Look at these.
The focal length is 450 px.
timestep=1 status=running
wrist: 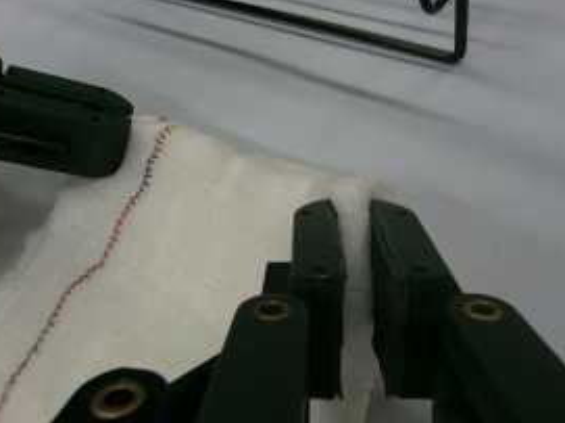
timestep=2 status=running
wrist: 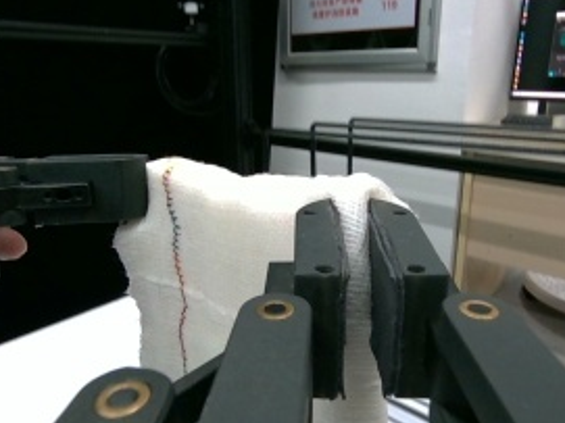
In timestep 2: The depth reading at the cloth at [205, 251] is 0.157 m.
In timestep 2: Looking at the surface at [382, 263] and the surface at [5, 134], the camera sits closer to the surface at [382, 263].
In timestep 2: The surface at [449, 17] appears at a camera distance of 1.313 m.
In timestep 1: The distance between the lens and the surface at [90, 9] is 0.268 m.
